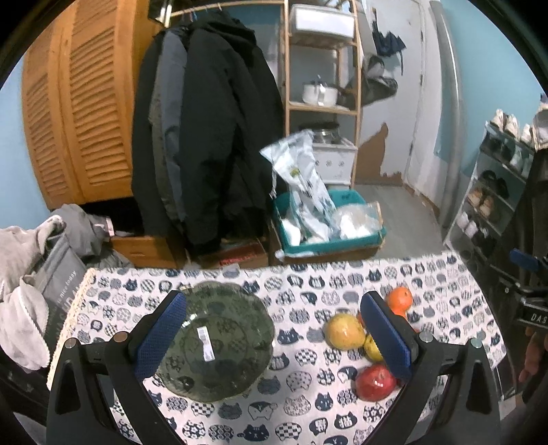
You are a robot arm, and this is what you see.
How far off is the point at column 408, row 296 from whoever took this picture in millimeters?
374 millimeters.
how far away is the point at column 451, row 271 from the camera in this shot
Report lengths in millimeters.
453 millimeters.
Need the closer of the point at column 184, row 138 and the point at column 234, row 245 to the camera.
The point at column 184, row 138.
How far is the point at column 222, row 350 from where the picture was taken in millimeters?
347 millimeters.
Say whether the point at column 350, row 198 is located less than 1000 millimeters from the camera that shot this.
Yes.
